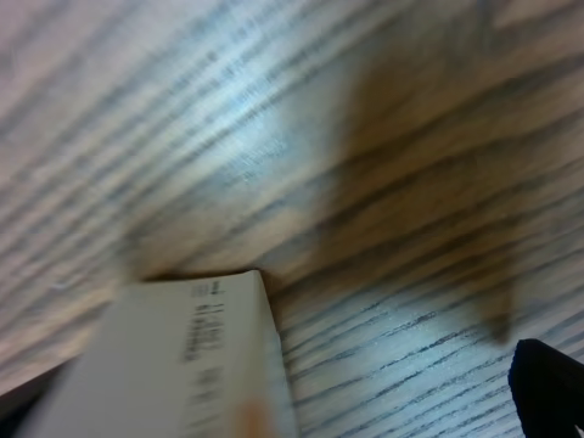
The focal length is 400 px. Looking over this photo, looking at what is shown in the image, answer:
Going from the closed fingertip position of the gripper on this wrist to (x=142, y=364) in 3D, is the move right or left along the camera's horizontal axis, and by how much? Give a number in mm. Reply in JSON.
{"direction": "left", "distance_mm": 34}

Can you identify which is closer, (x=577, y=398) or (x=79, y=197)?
(x=577, y=398)

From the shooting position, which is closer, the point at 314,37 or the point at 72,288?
the point at 314,37

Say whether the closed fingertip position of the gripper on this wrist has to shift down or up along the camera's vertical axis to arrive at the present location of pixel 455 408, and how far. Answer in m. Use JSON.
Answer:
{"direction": "down", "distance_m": 0.019}

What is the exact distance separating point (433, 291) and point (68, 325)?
99 millimetres

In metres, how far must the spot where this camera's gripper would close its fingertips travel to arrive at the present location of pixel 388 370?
0.025

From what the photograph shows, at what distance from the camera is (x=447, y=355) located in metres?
0.103

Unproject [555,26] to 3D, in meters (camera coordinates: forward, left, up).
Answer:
(0.077, -0.054, 0.040)

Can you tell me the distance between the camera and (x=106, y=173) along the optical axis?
97 mm

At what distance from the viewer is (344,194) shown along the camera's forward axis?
93mm

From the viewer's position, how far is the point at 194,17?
84 mm

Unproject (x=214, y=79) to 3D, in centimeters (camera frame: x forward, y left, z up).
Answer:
(8.8, 1.7, 3.1)

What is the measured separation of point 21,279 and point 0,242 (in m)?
0.011

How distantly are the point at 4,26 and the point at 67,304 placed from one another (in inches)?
2.68

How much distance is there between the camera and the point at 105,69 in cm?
9.0

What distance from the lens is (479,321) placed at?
0.099 metres

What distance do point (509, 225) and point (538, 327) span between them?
0.099 ft

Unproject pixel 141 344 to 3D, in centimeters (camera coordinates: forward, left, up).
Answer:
(8.2, 3.0, -2.6)

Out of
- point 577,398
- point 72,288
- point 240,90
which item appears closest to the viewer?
point 577,398

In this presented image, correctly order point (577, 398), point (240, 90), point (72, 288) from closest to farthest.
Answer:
point (577, 398) → point (240, 90) → point (72, 288)

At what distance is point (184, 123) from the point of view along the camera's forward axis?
0.300 ft

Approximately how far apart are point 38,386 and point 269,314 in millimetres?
48

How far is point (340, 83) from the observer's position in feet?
0.279

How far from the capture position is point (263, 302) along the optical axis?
96 mm

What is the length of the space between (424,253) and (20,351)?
11.5 cm

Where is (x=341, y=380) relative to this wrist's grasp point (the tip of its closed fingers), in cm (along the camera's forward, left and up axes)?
(1.4, -0.8, -1.0)
